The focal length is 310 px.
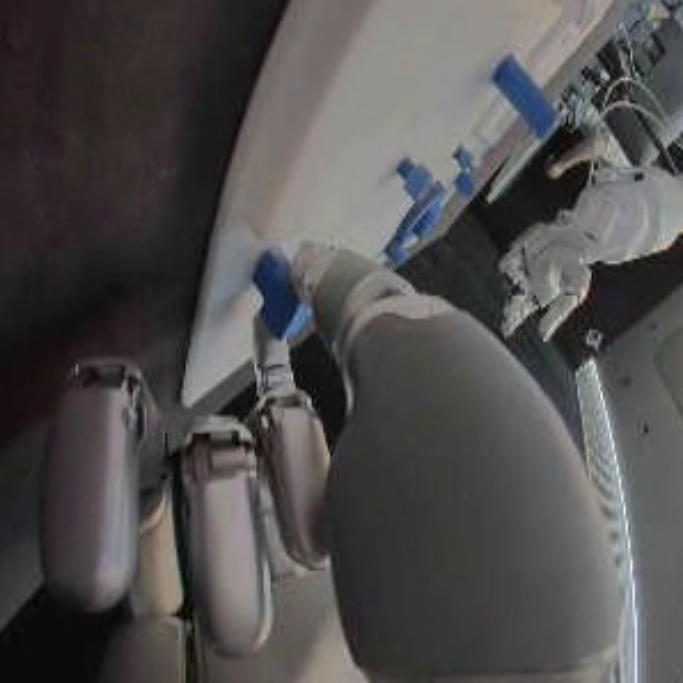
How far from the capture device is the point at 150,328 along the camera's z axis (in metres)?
0.100

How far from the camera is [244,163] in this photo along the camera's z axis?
0.080 metres

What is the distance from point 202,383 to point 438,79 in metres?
0.164

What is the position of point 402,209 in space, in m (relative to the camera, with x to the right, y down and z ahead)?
(0.050, -0.089, 0.248)

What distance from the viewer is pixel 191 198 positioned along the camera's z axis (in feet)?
0.259

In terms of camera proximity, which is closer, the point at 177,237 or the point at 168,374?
the point at 177,237

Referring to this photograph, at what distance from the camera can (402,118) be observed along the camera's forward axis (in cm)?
10.0

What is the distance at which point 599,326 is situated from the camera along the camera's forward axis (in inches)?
89.89

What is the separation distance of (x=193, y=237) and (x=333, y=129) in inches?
1.97

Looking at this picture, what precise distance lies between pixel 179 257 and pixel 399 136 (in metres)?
0.087

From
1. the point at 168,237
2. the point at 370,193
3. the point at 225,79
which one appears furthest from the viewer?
the point at 370,193

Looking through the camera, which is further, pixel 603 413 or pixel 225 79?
pixel 603 413

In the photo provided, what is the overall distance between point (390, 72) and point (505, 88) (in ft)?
0.316

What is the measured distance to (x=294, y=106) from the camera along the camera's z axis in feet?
0.221

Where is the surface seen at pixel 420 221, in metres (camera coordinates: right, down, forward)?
(0.074, -0.092, 0.281)

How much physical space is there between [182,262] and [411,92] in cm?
8.7

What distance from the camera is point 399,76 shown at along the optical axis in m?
0.078

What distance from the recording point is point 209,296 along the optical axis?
113 millimetres

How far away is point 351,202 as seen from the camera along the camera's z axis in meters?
0.125

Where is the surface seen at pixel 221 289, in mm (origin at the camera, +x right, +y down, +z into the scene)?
(-47, -17, 117)

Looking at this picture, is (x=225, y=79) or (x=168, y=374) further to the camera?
(x=168, y=374)

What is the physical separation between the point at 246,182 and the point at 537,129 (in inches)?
5.46

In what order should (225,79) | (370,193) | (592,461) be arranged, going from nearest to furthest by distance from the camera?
1. (225,79)
2. (370,193)
3. (592,461)
